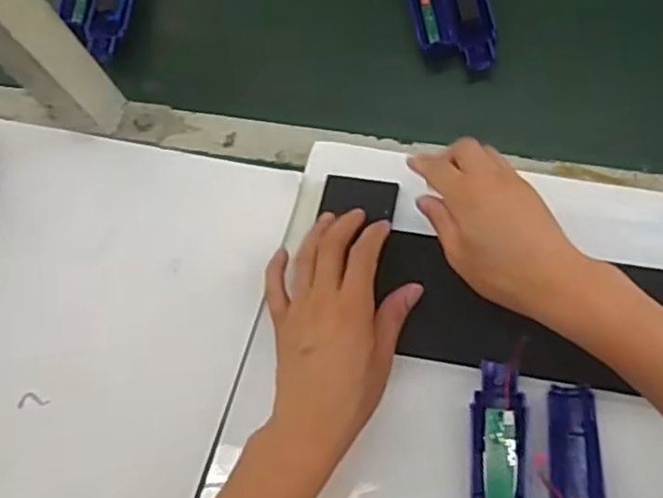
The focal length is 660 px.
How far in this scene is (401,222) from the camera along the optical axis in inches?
20.84

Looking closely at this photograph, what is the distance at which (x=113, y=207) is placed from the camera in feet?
1.88

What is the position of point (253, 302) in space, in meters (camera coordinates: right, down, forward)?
(-0.056, 0.037, 0.525)

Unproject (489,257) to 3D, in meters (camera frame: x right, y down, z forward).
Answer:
(0.099, 0.004, 0.408)

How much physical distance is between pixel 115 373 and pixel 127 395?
2.0 centimetres

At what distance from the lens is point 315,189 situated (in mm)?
549

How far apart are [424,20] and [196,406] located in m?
0.38

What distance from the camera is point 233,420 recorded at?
50.1cm

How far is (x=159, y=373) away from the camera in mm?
517

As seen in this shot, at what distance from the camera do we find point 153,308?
1.757 ft

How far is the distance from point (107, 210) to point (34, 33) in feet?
0.49

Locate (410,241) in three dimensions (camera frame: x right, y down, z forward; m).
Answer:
(0.064, -0.008, 0.524)

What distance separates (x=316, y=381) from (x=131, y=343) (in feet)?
0.55

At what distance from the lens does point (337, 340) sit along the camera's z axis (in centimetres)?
43.9

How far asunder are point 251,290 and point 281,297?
1.94 inches

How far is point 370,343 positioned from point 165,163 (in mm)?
258

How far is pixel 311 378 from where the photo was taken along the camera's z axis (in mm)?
433

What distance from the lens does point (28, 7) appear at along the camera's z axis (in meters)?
0.48
